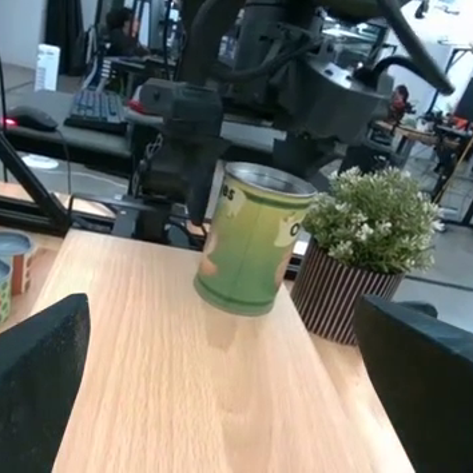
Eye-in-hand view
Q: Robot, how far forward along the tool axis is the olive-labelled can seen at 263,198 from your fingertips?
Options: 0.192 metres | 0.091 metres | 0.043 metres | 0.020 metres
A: 0.192 metres
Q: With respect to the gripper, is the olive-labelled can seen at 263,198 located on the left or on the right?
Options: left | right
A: right
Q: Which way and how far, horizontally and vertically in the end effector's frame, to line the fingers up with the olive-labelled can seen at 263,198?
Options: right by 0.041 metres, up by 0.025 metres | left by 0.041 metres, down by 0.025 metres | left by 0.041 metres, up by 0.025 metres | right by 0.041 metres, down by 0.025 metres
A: right by 0.041 metres, down by 0.025 metres
